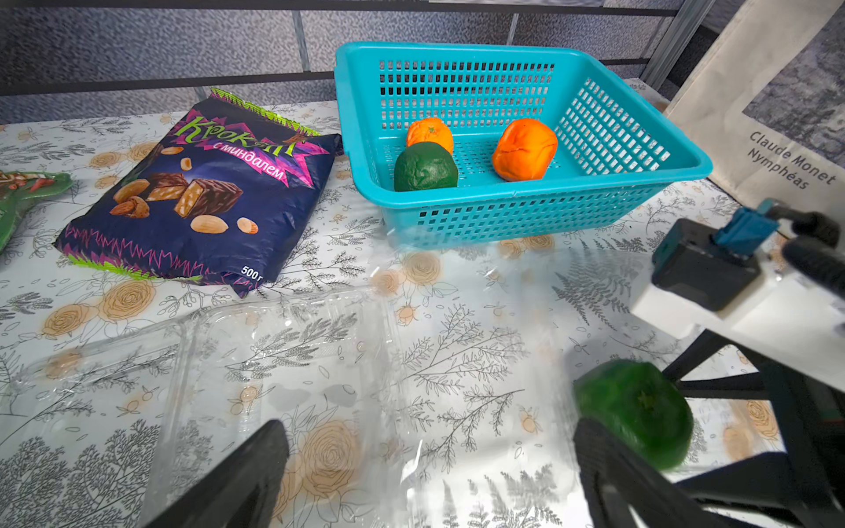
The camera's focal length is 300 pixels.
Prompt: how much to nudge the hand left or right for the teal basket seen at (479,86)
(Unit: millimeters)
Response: Right 72 mm

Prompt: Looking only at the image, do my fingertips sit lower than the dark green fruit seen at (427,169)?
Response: Yes

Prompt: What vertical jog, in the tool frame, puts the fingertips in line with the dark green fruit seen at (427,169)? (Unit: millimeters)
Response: Up 32 mm

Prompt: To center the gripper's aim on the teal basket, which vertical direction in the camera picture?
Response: Up

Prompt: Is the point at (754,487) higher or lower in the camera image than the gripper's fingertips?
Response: Lower

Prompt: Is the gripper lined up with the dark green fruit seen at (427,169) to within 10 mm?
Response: No

